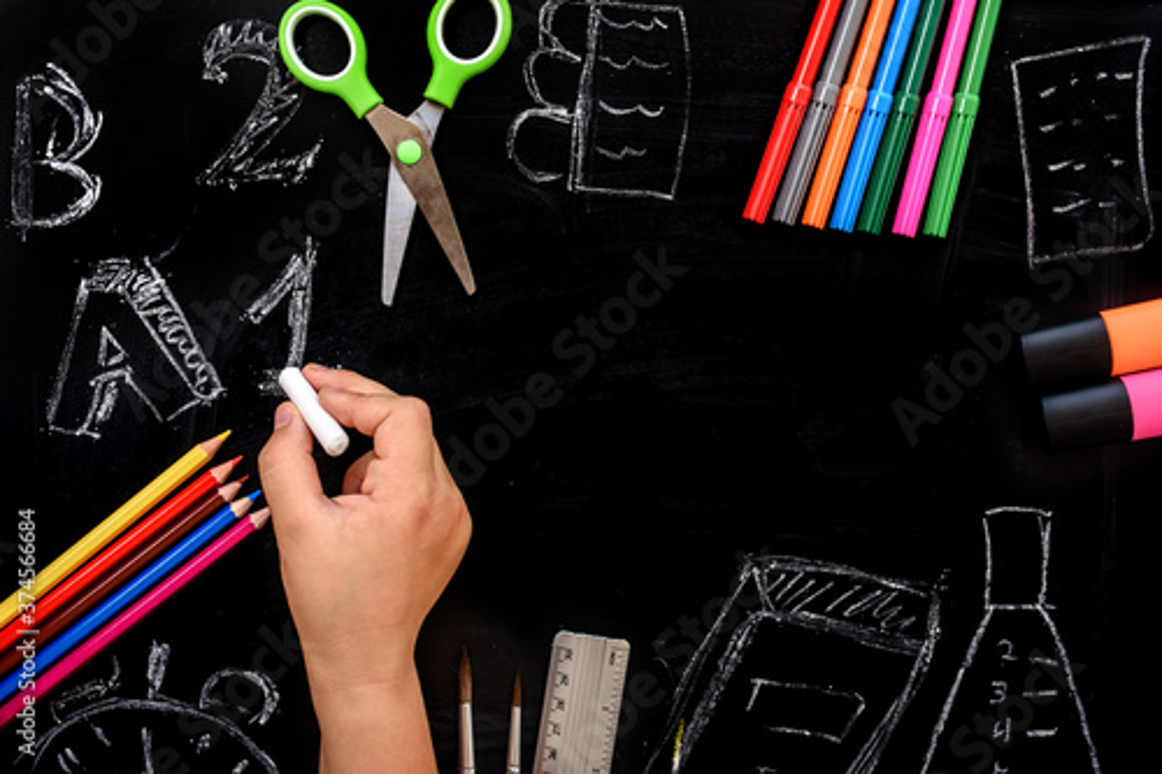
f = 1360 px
What's your best estimate of how long the marker cap near 1067,352 is? No need to be exact. Spell it out.

three centimetres

Quick one: depth of the paintbrush near 514,728? No need to be exact. Spell it out.

fifty-six centimetres

Jaw opening for the marker cap near 1067,352? No need to be exact. Spell it out.

two centimetres

What would you say the width of the transparent plastic ruler is? No need to be exact. Spell it out.

three centimetres

Give an estimate of the distance between the transparent plastic ruler near 582,705 and the marker cap near 1067,352. No need to be exact. Spell it out.

twenty-five centimetres

